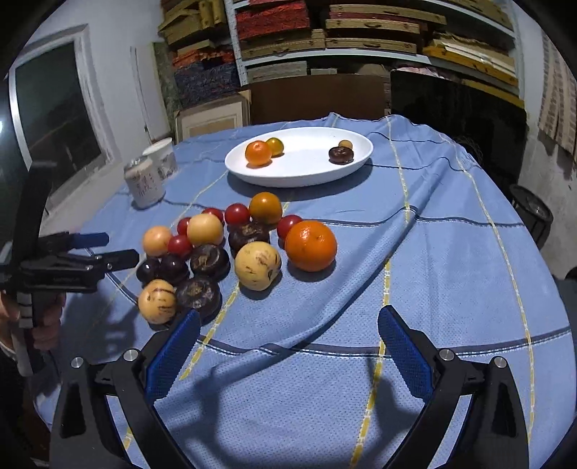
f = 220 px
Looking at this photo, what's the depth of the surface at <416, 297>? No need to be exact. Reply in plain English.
From the viewpoint of this photo, the surface at <416, 297> is 165 mm away.
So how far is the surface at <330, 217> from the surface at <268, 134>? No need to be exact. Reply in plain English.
The real-world distance between the surface at <330, 217> and the surface at <268, 134> is approximately 291 mm.
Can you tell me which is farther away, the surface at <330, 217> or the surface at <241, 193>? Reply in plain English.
Between the surface at <330, 217> and the surface at <241, 193>, the one lying at greater depth is the surface at <241, 193>.
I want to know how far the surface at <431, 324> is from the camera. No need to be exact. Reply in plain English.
The camera depth at the surface at <431, 324> is 144 mm.
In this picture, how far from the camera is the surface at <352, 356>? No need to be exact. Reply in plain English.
The estimated depth of the surface at <352, 356> from the camera is 141 mm.
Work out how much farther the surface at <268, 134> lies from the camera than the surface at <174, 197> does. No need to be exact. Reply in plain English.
The depth of the surface at <268, 134> exceeds that of the surface at <174, 197> by 79 mm.
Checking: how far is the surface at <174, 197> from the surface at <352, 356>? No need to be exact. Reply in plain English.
The surface at <174, 197> and the surface at <352, 356> are 378 mm apart.
